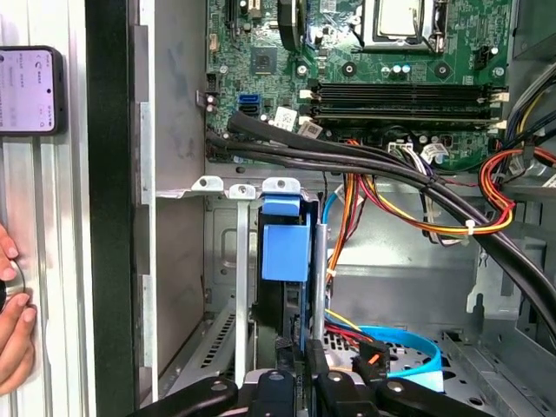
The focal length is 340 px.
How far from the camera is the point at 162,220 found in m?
0.222

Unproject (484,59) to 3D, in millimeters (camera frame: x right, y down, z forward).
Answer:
(161, -120, 266)

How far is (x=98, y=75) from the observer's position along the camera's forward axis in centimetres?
14.1

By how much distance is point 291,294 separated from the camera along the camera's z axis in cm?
16.5

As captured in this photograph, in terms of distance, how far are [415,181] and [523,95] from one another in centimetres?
13.4

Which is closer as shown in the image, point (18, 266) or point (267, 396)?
point (267, 396)

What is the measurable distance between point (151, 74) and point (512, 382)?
0.301 metres

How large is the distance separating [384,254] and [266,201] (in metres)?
0.192

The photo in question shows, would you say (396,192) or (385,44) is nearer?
(385,44)

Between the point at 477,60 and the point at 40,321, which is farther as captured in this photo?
the point at 40,321

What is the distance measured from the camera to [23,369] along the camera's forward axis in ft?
1.107

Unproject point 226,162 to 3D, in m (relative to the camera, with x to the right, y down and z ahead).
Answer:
(-0.045, -0.044, 0.300)

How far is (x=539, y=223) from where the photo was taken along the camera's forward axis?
0.765ft

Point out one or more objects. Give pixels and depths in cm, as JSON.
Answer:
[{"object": "disk", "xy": [285, 253], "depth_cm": 15.9}]

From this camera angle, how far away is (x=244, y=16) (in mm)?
283

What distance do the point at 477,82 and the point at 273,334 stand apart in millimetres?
255

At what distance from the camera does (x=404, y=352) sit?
11.18 inches

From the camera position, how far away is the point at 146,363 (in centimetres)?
15.9
